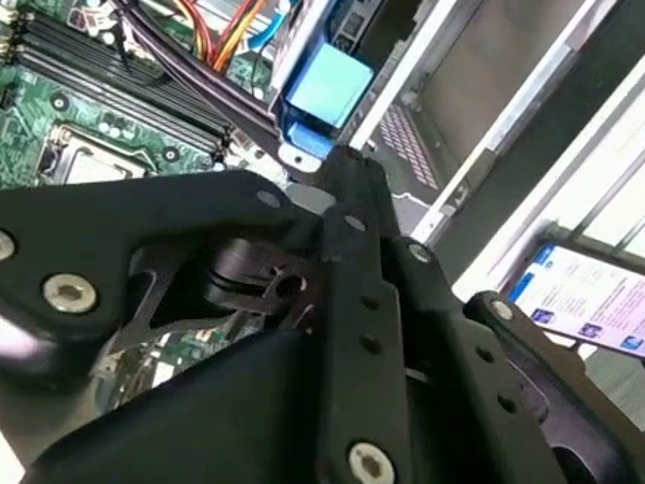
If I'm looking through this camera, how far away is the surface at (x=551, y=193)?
Estimated at 426 millimeters.
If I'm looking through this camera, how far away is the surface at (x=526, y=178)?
Estimated at 221 millimeters.
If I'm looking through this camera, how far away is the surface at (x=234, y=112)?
Estimated at 292 millimeters.
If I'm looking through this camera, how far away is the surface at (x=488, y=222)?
Estimated at 231 millimeters.
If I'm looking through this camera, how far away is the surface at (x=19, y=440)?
Estimated at 66 millimeters.
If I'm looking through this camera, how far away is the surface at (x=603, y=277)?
Estimated at 453 millimeters.
